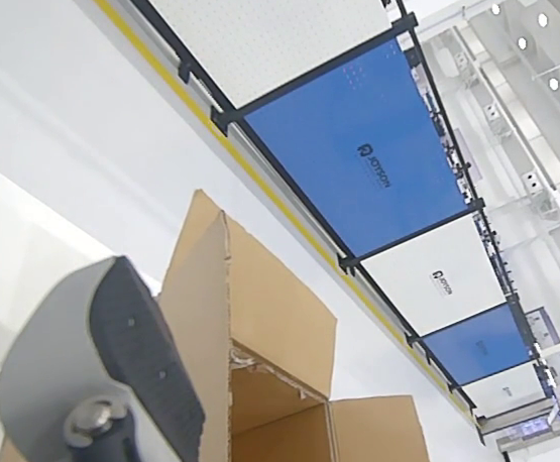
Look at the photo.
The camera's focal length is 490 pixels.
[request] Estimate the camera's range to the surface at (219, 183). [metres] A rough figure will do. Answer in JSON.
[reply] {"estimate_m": 2.5}
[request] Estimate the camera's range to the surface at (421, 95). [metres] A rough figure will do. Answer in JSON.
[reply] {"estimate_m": 2.7}
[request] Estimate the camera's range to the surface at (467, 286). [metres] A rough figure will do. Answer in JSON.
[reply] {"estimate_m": 3.9}
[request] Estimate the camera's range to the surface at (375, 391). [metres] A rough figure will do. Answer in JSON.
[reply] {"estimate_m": 3.2}
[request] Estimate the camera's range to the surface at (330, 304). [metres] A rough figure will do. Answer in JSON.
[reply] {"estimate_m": 3.1}
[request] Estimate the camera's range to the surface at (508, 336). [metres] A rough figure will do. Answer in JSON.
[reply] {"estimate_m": 4.5}
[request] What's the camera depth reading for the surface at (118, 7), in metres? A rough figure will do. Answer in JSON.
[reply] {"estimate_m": 2.4}
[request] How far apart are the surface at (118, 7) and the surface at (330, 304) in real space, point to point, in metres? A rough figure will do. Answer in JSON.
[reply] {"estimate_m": 2.0}
